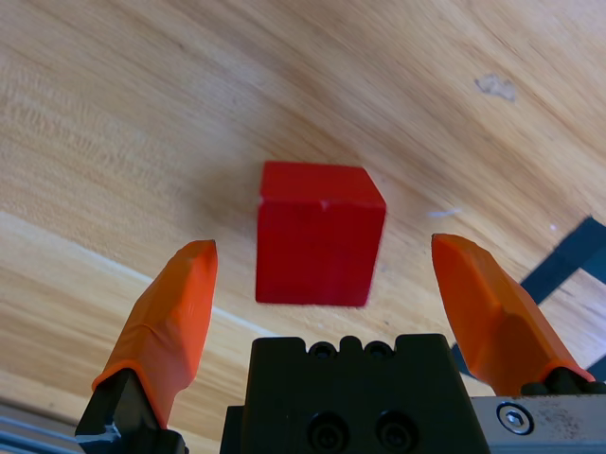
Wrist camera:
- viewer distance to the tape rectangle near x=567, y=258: 7 inches
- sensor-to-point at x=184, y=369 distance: 4 inches
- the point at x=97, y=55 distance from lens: 5 inches
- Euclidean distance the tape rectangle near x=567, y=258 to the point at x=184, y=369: 7 inches
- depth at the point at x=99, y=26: 5 inches
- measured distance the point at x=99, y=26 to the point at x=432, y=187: 5 inches
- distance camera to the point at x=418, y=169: 6 inches
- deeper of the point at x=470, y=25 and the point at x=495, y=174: the point at x=495, y=174
